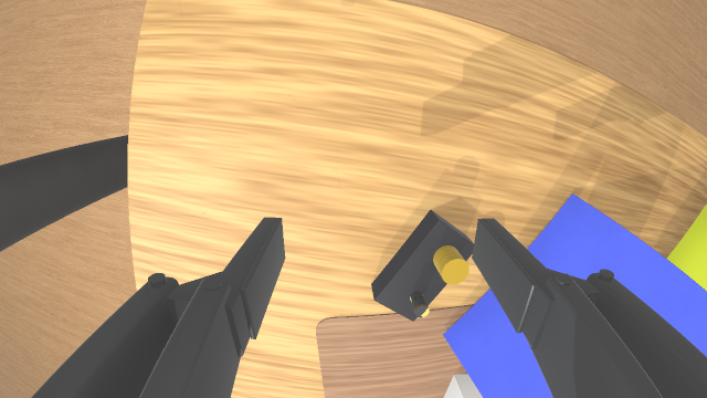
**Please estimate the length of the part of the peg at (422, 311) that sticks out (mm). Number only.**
16

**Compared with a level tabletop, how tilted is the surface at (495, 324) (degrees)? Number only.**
72

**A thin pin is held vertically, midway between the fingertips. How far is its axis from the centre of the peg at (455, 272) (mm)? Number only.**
61

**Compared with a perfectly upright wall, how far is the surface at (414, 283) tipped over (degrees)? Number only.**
90

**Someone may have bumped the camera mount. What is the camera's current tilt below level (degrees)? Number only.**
74

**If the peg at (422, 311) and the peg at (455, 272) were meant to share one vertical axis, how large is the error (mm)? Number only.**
31

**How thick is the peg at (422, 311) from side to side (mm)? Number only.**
9

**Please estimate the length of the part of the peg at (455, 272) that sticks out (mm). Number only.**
18

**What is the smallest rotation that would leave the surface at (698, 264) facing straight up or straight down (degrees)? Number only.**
90

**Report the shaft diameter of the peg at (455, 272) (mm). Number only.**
16

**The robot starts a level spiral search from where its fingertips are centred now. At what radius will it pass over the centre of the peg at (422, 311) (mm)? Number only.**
73

